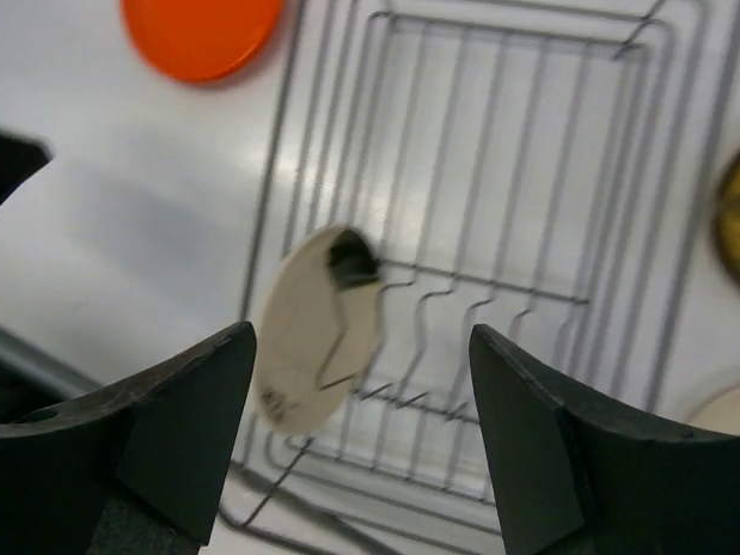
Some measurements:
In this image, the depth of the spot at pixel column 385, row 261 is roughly 39.3 centimeters.
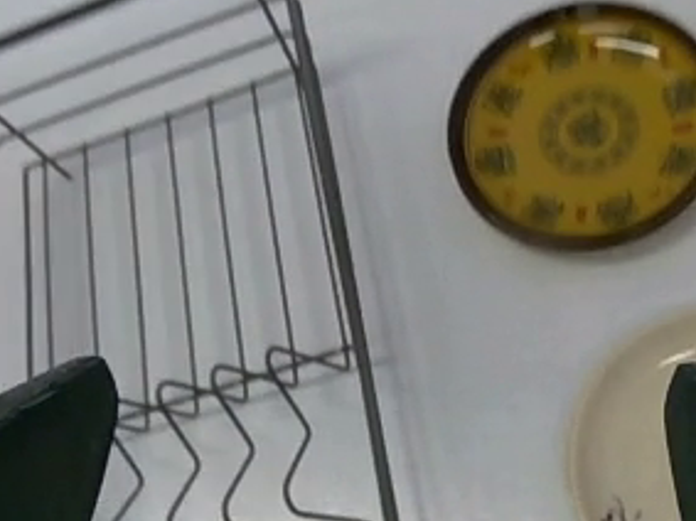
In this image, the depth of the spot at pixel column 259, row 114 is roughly 62.2 centimeters.
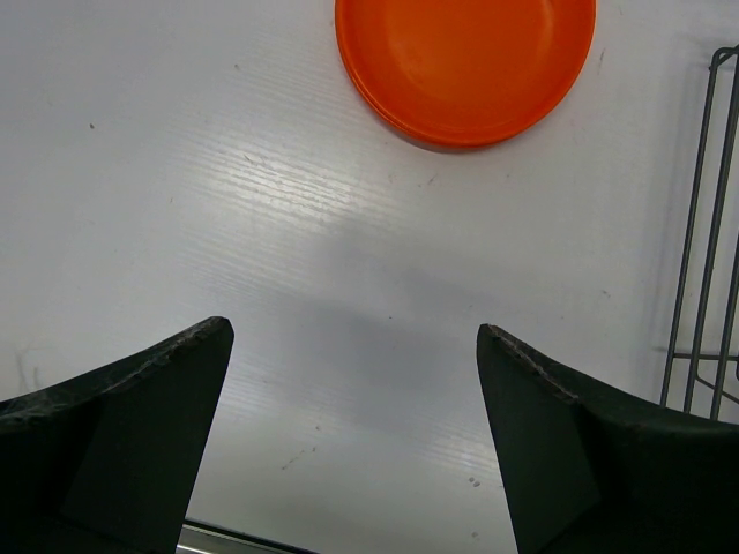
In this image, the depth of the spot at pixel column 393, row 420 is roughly 30.9 centimeters.
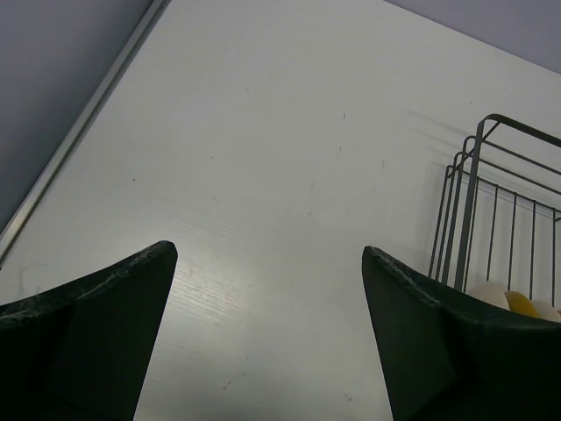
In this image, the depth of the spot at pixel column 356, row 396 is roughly 37.0 centimeters.
